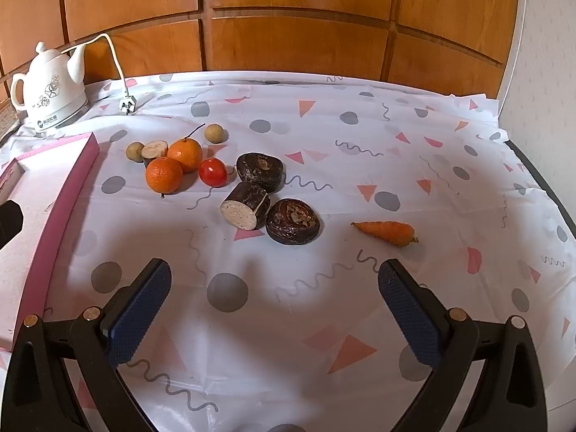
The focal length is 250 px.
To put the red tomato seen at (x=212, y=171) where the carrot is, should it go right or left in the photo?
Right.
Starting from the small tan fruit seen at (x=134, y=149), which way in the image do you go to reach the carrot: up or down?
Down.
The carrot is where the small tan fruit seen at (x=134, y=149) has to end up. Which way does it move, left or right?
Right.
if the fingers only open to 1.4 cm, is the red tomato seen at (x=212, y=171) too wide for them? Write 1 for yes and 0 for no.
1
